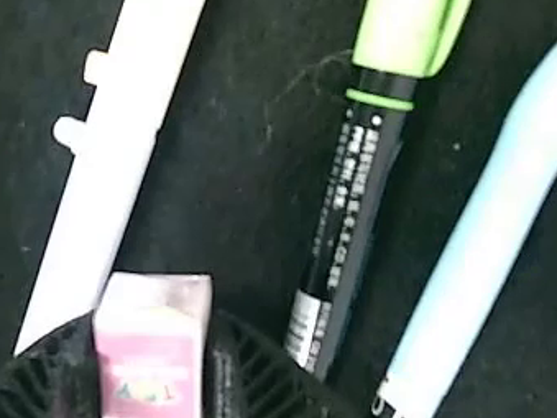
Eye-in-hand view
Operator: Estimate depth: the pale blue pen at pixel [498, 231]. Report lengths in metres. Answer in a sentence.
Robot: Along the camera's viewing axis, the pale blue pen at pixel [498, 231] is 0.137 metres out.
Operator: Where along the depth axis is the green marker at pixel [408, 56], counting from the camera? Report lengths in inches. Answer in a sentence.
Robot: The green marker at pixel [408, 56] lies at roughly 5.0 inches from the camera.
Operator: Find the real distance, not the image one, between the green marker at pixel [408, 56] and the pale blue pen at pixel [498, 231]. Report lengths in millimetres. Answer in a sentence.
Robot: The green marker at pixel [408, 56] and the pale blue pen at pixel [498, 231] sit about 35 millimetres from each other.
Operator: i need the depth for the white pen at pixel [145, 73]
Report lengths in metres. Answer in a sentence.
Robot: The white pen at pixel [145, 73] lies at roughly 0.124 metres from the camera.
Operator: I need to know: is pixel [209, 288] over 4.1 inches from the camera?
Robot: Yep.
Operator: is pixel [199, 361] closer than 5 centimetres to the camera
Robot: Nope.
